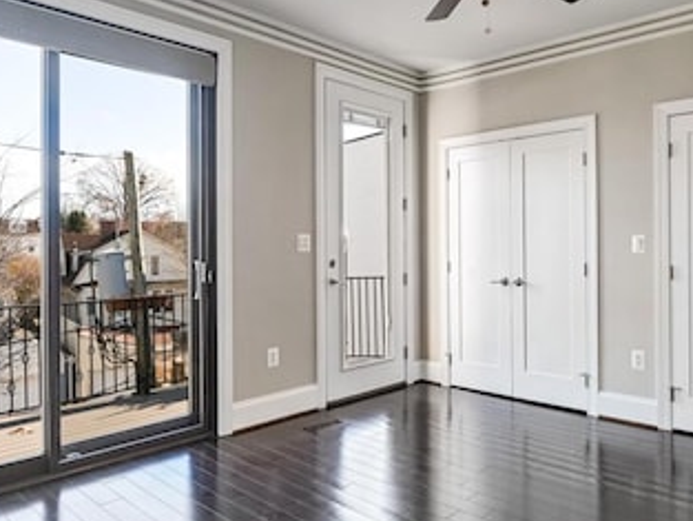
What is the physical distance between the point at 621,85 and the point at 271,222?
264 centimetres

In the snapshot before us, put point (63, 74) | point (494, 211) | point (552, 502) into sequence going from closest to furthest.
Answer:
point (552, 502) < point (63, 74) < point (494, 211)

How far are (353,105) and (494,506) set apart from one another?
322cm

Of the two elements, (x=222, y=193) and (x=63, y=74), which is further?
(x=222, y=193)

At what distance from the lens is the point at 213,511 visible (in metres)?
2.95

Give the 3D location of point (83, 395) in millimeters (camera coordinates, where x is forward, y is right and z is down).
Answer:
(3817, -1551, 799)

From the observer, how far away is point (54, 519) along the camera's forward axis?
9.52ft

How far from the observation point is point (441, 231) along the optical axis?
5.36 meters

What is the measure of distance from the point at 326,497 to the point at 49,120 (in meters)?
2.41

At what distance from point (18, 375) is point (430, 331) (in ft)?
10.4

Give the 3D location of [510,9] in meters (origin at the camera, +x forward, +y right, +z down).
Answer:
(3.91, 1.08, -1.63)

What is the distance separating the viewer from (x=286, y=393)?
4.46 m

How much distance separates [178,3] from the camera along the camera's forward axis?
3807 millimetres

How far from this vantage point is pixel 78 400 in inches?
149

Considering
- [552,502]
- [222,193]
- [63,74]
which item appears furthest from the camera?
[222,193]

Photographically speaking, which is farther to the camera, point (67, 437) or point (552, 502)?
point (67, 437)

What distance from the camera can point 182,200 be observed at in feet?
13.1

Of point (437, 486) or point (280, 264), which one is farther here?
point (280, 264)

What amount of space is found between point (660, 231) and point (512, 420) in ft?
5.38

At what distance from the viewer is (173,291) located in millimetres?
4032

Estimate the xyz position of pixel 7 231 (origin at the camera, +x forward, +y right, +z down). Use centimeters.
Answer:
(340, -177, -16)

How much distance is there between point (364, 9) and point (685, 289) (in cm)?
279

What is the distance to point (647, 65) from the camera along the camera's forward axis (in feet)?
13.2
